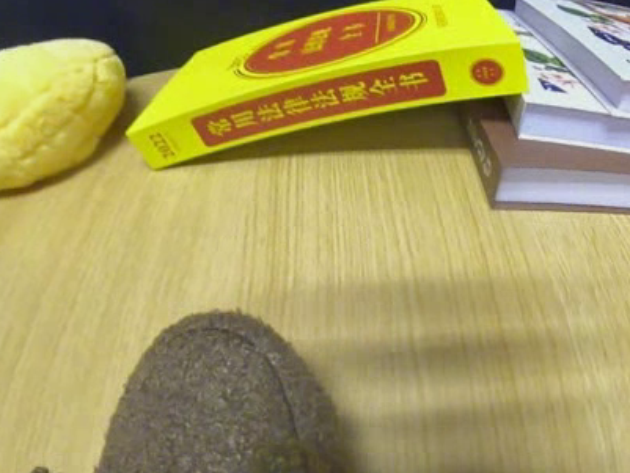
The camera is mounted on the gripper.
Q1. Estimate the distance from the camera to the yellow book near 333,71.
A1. 29.9 centimeters

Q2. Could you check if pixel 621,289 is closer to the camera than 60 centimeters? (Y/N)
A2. Y

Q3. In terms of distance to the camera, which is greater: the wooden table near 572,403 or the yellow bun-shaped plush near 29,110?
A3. the yellow bun-shaped plush

